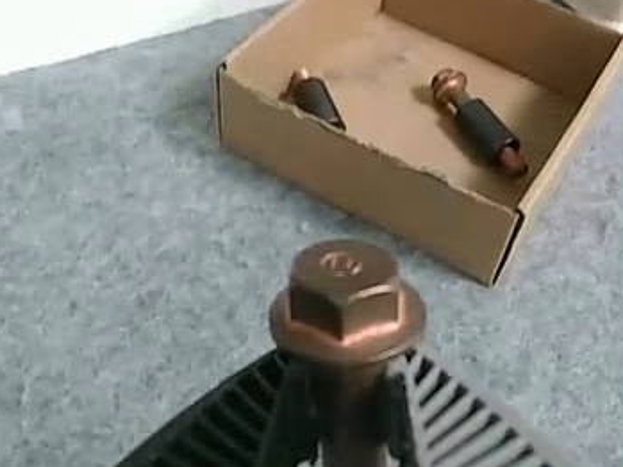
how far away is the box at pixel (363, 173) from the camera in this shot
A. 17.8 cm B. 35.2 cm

B. 35.2 cm

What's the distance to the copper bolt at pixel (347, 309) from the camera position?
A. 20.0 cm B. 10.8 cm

B. 10.8 cm

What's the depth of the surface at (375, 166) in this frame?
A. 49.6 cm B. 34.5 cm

B. 34.5 cm

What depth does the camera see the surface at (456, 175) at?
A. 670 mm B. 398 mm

B. 398 mm

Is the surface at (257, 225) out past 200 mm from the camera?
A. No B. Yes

B. Yes

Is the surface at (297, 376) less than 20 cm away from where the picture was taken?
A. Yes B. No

A. Yes

